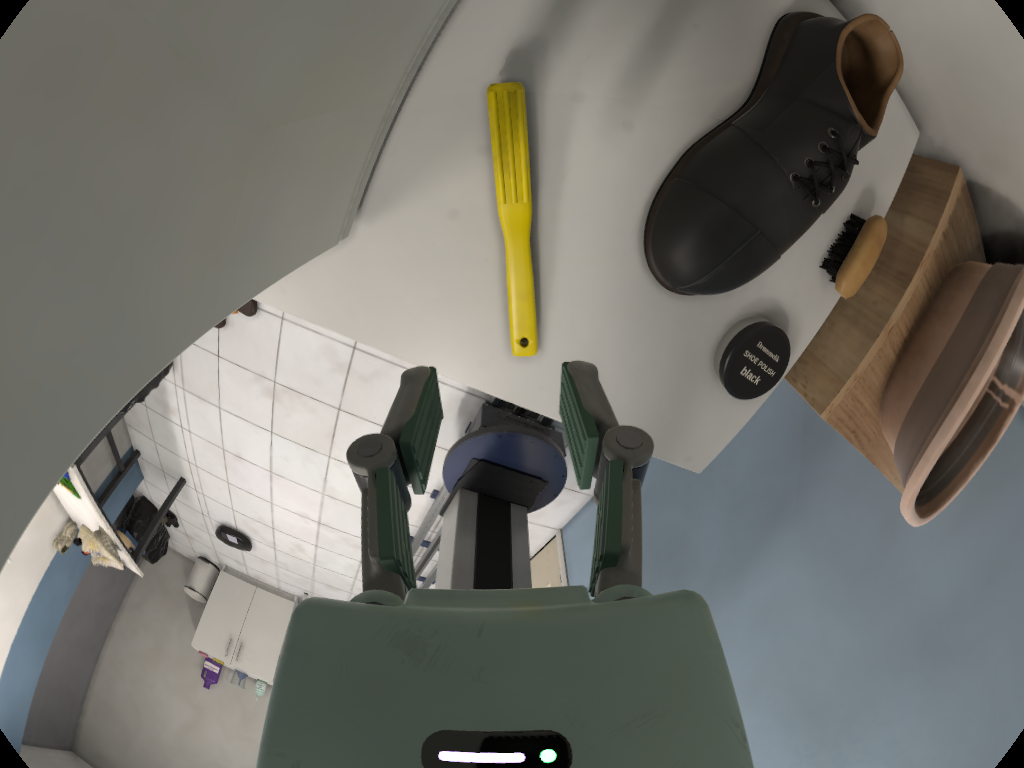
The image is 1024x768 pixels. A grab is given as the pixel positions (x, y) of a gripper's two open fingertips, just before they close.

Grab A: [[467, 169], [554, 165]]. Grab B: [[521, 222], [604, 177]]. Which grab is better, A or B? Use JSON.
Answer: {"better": "A", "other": "finger_hits_object"}

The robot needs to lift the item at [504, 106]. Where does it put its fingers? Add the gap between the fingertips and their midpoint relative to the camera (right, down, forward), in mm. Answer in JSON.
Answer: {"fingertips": [[485, 236], [547, 231]], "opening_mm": 40, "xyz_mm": [3, -99, 231]}

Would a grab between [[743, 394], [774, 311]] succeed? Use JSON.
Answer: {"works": true}

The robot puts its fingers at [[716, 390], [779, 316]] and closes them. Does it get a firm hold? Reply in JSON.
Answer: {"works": true}

